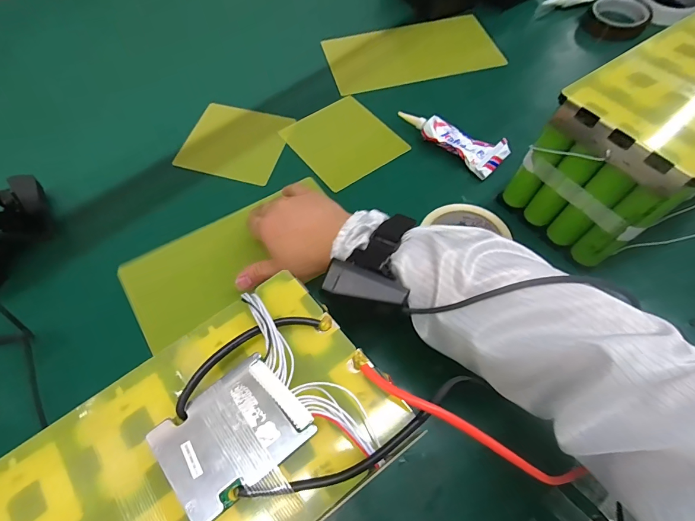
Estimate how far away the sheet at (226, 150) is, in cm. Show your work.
Opposite edges: (172, 163), (295, 121)
True size ≈ 18.8 cm
Size in the image = √((295 - 172)² + (163 - 121)²) = 130 px
Focal length ≈ 360 px
Distance from the camera = focal length × true size / size in the image = 360 × 18.8 / 130 = 52.1 cm
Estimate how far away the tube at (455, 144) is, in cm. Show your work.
Opposite edges: (399, 111), (489, 176)
True size ≈ 15.0 cm
Size in the image = √((489 - 399)² + (176 - 111)²) = 111 px
Distance from the camera = focal length × true size / size in the image = 360 × 15.0 / 111 = 48.6 cm
